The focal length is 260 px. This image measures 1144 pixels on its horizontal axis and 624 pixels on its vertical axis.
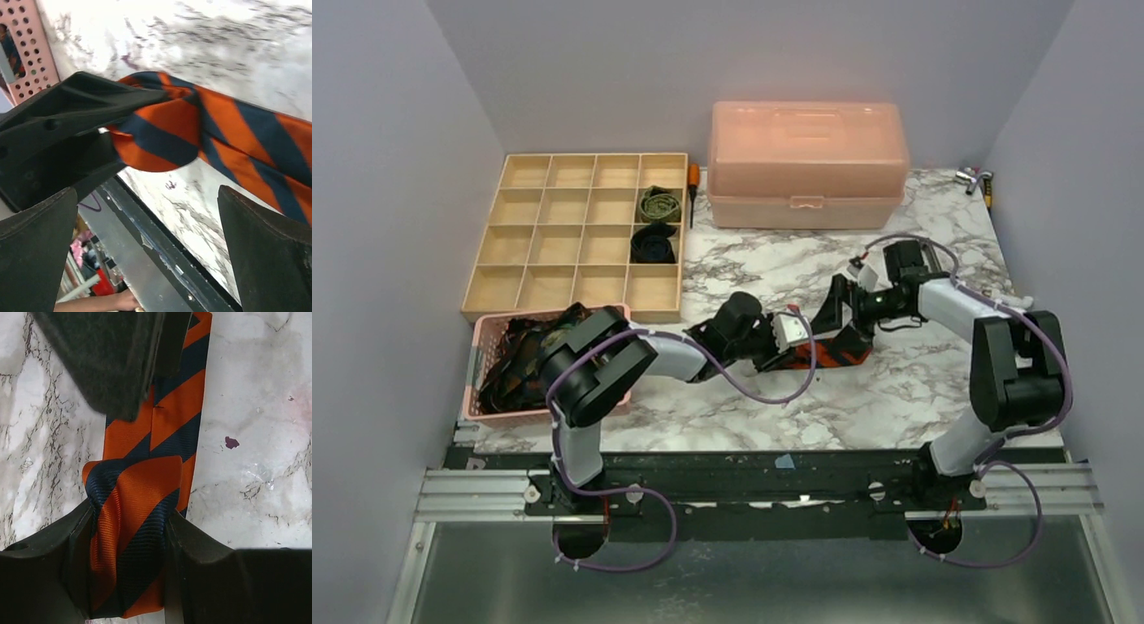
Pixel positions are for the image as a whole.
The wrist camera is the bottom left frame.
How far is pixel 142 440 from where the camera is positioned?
16.7 centimetres

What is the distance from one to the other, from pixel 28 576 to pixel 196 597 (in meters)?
0.04

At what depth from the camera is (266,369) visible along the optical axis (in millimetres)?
179

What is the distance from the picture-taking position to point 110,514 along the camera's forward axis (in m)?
0.11

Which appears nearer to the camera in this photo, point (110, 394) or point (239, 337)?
point (110, 394)

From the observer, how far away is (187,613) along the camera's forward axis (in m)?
0.07

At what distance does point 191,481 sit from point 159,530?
2.60 inches

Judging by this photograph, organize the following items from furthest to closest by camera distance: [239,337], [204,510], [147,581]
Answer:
[239,337], [204,510], [147,581]

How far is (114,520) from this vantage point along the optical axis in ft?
0.35

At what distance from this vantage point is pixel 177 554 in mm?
72

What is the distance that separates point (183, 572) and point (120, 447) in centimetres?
11.5

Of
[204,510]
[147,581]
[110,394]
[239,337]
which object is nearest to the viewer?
[110,394]

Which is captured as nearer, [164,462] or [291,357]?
[164,462]

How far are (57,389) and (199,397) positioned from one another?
10.4 centimetres

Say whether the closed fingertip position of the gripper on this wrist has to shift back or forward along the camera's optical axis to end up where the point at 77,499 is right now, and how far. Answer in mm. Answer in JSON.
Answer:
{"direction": "forward", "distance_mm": 19}

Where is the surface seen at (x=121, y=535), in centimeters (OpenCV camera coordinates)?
(-1.4, 2.8, 10.5)

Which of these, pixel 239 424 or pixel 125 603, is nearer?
pixel 125 603

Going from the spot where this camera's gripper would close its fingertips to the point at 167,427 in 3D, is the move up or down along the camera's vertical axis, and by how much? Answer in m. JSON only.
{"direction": "up", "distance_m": 0.047}

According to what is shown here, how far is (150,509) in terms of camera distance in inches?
4.18

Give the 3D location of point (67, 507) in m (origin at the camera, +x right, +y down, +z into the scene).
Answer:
(-0.059, 0.026, 0.167)

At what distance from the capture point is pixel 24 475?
0.17 meters

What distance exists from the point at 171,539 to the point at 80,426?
121 mm

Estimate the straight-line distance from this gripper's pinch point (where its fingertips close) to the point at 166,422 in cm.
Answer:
5.9

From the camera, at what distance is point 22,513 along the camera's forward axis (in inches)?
6.60

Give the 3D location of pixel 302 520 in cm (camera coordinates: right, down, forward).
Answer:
(8.8, 3.2, 15.7)

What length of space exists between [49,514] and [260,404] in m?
0.16

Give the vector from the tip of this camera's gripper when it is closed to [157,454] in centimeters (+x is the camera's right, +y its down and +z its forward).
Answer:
(1.7, -2.9, 1.6)
